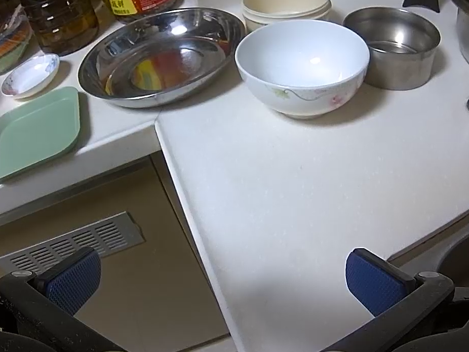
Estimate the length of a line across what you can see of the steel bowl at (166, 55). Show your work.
Real span ≈ 21.1 cm
Edge pixels: (80, 85), (245, 31)
Span in the image = sqrt((245 - 80)^2 + (85 - 31)^2) = 174 px
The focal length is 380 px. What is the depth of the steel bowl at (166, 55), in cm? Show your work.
Depth = focal length * real span / span in the image = 380 * 21.1 / 174 = 46.1 cm
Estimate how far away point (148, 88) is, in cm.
45.3
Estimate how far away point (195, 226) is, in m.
0.307
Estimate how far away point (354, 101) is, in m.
0.371
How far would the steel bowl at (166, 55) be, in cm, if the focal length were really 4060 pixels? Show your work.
Depth = focal length * real span / span in the image = 4060 * 21.1 / 174 = 492.3 cm
